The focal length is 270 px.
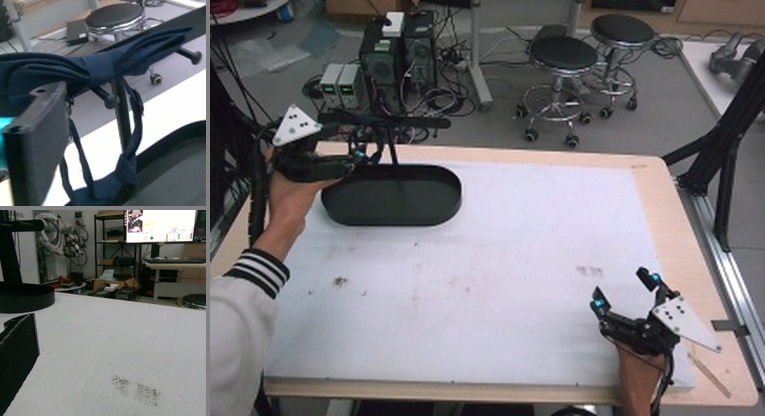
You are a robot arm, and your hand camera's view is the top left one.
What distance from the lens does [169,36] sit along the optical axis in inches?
7.37

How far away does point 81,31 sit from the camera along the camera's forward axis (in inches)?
91.31

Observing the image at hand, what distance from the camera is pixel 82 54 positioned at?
81.63 inches

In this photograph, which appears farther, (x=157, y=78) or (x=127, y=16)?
(x=157, y=78)

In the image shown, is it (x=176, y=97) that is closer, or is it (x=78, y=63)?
(x=78, y=63)

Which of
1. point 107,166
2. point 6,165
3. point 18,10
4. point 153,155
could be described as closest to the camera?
point 6,165

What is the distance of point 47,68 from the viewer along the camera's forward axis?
0.15m

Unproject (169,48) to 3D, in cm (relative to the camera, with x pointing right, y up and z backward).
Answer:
(4.8, 3.9, -19.0)

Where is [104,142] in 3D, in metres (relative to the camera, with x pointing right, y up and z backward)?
(0.003, -0.057, -0.404)

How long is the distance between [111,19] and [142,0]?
38.4 cm

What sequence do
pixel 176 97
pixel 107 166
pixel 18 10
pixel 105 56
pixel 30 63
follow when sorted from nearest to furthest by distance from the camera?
pixel 30 63 → pixel 105 56 → pixel 107 166 → pixel 176 97 → pixel 18 10

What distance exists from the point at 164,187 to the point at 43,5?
1676mm

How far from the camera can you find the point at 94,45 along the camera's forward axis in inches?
83.87

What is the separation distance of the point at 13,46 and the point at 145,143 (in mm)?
2354

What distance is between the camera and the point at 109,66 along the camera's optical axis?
0.17 metres

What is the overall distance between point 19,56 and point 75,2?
185.4 centimetres

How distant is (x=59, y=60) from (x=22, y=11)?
1699mm

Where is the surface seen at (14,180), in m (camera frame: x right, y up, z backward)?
(-0.023, -0.020, -0.074)

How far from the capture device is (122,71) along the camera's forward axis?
18.0 cm

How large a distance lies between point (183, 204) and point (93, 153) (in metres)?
0.15

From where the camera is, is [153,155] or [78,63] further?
[153,155]

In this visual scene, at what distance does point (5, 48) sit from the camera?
248.1 cm

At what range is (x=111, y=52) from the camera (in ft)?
0.58
